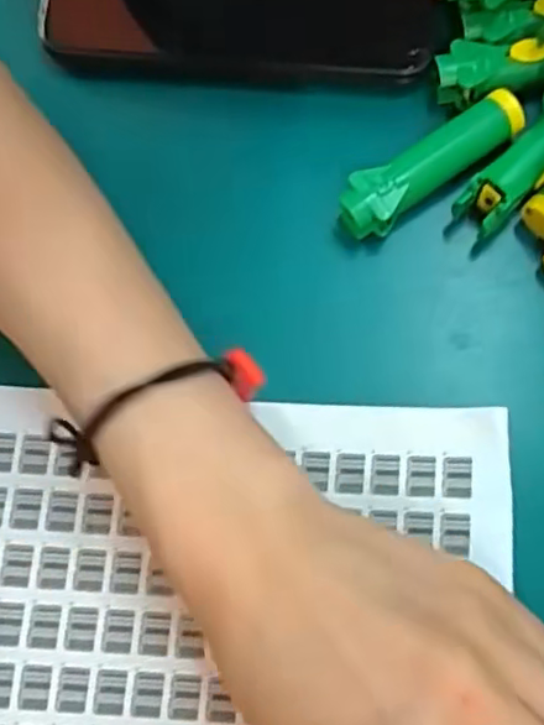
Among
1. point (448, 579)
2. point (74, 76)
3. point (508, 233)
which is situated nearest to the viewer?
point (448, 579)

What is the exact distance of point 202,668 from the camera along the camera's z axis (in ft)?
0.88

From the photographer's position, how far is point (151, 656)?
27.0 centimetres

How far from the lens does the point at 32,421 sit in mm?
296

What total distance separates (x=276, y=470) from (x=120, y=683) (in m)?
0.10

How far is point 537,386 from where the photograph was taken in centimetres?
30.5

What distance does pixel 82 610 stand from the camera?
0.28 metres

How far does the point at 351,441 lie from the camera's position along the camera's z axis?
10.90 inches

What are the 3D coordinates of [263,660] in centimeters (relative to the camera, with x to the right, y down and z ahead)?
(-0.1, 7.9, 20.2)

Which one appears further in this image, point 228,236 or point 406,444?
point 228,236

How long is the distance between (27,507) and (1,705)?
2.65 inches

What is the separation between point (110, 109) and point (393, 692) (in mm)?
270

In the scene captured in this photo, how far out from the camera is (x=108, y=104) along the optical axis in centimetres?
34.2

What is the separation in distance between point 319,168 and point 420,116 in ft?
0.17

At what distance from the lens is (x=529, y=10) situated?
29.9 centimetres

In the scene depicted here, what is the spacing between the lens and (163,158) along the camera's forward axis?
356 mm

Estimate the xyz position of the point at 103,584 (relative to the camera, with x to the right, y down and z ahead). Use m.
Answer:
(-0.059, 0.080, 0.278)

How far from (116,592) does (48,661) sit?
3.2 cm

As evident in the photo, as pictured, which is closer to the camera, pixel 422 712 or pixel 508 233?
pixel 422 712

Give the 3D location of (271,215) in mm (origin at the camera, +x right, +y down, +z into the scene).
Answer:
(1, -69, 358)

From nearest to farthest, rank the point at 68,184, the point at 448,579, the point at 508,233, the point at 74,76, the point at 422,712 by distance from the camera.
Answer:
the point at 422,712 → the point at 448,579 → the point at 68,184 → the point at 508,233 → the point at 74,76

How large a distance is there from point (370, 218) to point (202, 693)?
0.18 metres

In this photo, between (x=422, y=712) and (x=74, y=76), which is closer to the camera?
(x=422, y=712)
